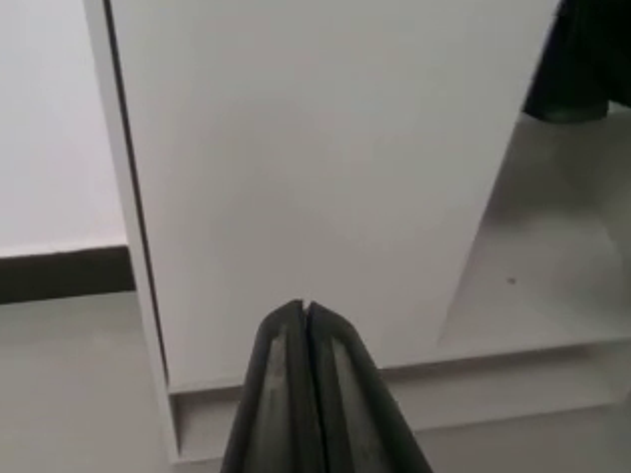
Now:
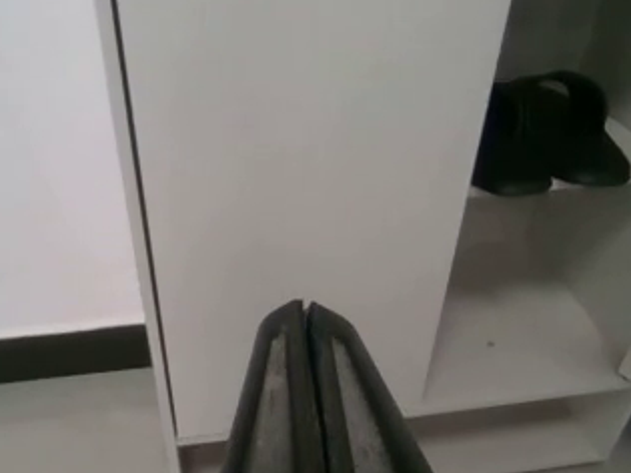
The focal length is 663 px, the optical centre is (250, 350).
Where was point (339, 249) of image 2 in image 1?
[358, 185]
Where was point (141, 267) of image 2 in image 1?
[125, 205]
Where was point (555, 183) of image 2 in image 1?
[612, 107]
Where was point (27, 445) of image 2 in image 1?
[6, 378]
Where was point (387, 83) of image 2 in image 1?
out of view
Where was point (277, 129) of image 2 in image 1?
[292, 39]
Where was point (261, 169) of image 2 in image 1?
[270, 89]
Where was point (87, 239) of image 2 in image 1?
[65, 151]
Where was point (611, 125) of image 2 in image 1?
out of view
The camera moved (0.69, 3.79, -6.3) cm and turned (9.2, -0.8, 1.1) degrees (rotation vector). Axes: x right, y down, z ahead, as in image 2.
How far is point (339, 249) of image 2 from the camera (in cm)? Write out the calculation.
Same point in image 1: (358, 185)
Lens distortion: small
Without the rotation = (358, 185) rotated by (-9.2, 0.8, -1.1) degrees = (362, 292)
Disparity in y = 292 − 249 = 43 px
Pixels from centre = 292 − 350 = -58 px
Depth = (focal length × move down − pixels from centre × move ahead) ÷ disparity = (663 × 3.79 − (-58) × (-6.3)) ÷ 43 = (2512.77 − 365.4) ÷ 43 = 2147.37 ÷ 43 = 49.9 cm
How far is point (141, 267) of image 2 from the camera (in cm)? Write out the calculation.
Same point in image 1: (125, 205)
Lens distortion: small
Without the rotation = (125, 205) rotated by (-9.2, 0.8, -1.1) degrees = (135, 316)
Disparity in y = 316 − 267 = 49 px
Pixels from centre = 316 − 350 = -34 px
Depth = (focal length × move down − pixels from centre × move ahead) ÷ disparity = (663 × 3.79 − (-34) × (-6.3)) ÷ 49 = (2512.77 − 214.2) ÷ 49 = 2298.57 ÷ 49 = 46.9 cm
